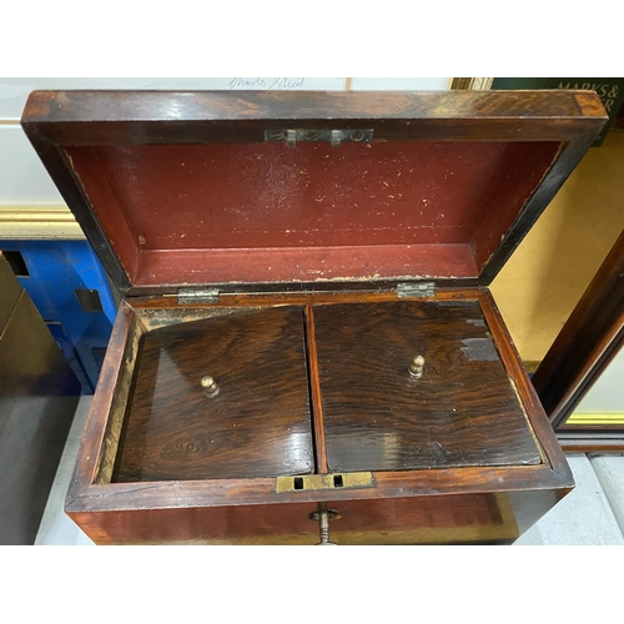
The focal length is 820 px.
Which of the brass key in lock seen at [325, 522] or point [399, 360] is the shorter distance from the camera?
the brass key in lock seen at [325, 522]
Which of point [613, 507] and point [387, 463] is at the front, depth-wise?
point [387, 463]
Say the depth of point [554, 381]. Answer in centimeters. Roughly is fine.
roughly 39 cm
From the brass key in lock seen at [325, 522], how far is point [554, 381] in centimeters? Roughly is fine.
roughly 15 cm
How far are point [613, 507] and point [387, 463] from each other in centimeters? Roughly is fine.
roughly 16 cm
